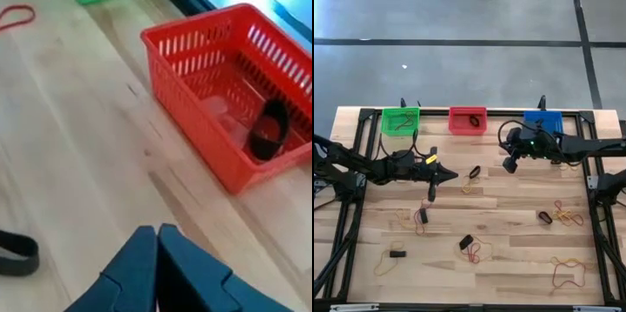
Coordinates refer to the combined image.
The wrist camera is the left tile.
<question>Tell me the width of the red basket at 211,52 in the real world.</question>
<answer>The physical width of the red basket at 211,52 comes out to 11.6 cm.</answer>
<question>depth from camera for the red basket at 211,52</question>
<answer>The distance between the lens and the red basket at 211,52 is 34.7 cm.</answer>
